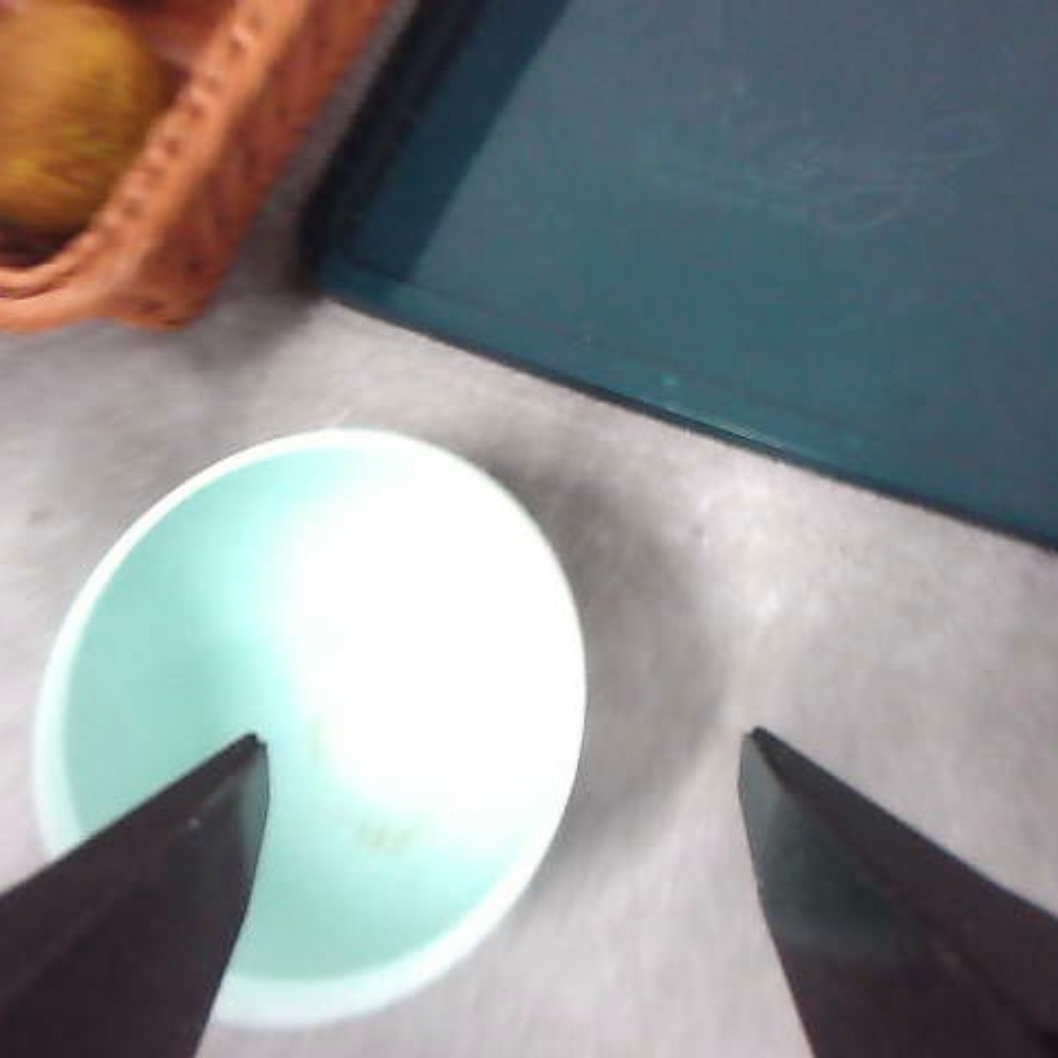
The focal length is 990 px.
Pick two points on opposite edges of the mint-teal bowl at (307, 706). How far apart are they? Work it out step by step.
Actual span ≈ 11.5 cm
Edge pixels: (133, 525), (508, 910)
Apparent span = sqrt((508 - 133)^2 + (910 - 525)^2) = 537 px
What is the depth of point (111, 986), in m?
0.084
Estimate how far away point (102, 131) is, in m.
0.311
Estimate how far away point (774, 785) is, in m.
0.107
